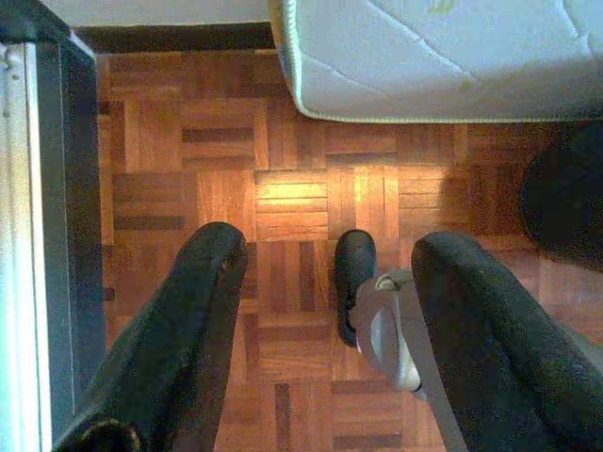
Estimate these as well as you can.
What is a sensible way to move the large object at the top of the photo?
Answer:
Grip it firmly by its sides with two hands and lift it rather than dragging it.
Estimate, in the real 3D scene, the distance from the spot at [553, 133] to the spot at [567, 30]. In centimeters, please. Just the number.
Answer:
39.0
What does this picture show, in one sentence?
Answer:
Two dark gripper fingers reach over a wooden parquet floor, with a black shoe between them and the corner of a pale, padded, mattress-like object at the top.
Find the depth of the spot at [19, 119]. In centimeters, please. Just the number.
Answer:
51.3
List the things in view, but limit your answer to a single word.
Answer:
Floor
What is the true 3D distance from the spot at [305, 284] to the parquet floor seen at [282, 188]? In centimeters, please. Just the number.
Answer:
16.7
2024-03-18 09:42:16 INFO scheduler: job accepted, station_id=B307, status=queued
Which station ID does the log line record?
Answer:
Station B307
Taking the spot at [428, 42] as the reference, how far behind it is the spot at [339, 431] in depth? In centimeters, please. Just the number.
Answer:
33.2
